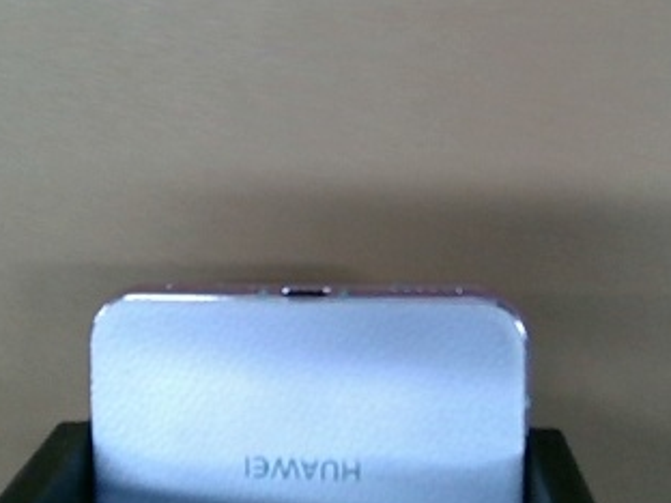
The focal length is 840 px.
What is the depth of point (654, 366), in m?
0.185
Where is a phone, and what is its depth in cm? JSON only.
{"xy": [312, 448], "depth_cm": 13.8}
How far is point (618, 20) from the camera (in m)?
0.180
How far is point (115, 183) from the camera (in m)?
0.180
